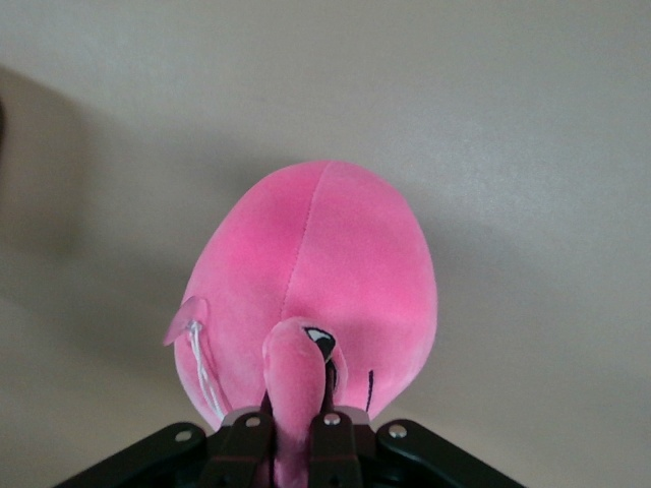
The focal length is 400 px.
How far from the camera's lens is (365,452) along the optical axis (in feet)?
0.356

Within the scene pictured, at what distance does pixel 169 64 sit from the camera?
0.380 m

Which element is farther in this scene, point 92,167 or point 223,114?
point 92,167

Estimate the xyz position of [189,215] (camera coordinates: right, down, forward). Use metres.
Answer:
(-0.141, -0.031, 0.402)

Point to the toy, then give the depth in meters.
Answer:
[327, 265], 0.172 meters

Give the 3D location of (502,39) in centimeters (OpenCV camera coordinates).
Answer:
(14.5, -17.1, 32.3)

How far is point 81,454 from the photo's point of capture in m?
0.478

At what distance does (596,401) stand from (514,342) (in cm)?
9.1

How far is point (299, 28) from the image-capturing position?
35.2 centimetres

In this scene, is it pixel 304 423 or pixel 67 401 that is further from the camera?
pixel 67 401

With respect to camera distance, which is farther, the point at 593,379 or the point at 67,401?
the point at 67,401

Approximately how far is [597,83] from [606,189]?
86 millimetres

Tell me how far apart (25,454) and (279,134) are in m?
0.512

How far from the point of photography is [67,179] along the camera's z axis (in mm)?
421

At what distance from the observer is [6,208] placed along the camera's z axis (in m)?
0.441

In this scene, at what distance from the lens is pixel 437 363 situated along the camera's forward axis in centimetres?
37.9

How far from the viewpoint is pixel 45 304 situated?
0.452 meters

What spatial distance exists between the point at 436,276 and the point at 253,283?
238mm
